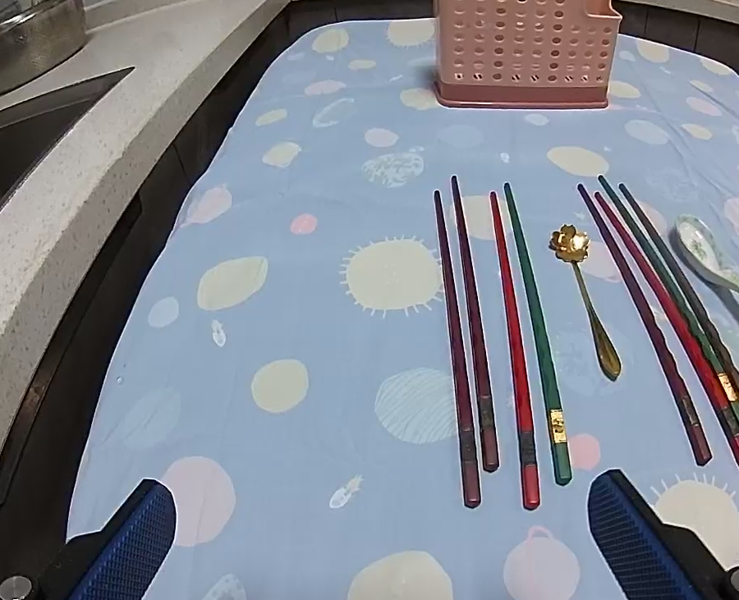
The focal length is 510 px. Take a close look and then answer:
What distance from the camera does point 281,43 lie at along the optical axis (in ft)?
2.529

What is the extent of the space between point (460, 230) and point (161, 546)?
28.8cm

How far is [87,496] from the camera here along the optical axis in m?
0.236

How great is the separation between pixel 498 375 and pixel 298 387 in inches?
4.28

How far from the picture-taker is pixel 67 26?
2.116 ft

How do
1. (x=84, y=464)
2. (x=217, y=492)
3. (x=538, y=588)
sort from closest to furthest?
1. (x=538, y=588)
2. (x=217, y=492)
3. (x=84, y=464)

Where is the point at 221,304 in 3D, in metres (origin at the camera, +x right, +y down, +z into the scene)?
(-0.096, 0.002, 0.318)

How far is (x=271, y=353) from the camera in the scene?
288 mm

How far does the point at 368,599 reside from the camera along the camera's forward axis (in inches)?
7.53

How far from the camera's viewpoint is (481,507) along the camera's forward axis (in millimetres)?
216

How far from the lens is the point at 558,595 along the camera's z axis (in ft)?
0.595

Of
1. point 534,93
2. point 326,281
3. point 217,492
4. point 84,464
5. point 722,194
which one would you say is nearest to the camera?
point 217,492

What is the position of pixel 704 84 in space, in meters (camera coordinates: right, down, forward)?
(0.439, -0.292, 0.516)

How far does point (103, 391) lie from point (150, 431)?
0.058 metres

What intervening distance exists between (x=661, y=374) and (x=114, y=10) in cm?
106.9

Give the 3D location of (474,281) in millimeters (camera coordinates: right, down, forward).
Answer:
(65, -12, 310)

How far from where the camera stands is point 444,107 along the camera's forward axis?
1.551ft

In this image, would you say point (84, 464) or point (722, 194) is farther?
point (722, 194)

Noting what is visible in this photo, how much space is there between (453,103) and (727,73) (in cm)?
45.9

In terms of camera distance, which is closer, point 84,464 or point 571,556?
point 571,556

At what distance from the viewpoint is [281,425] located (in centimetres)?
25.6

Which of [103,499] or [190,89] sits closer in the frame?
[103,499]
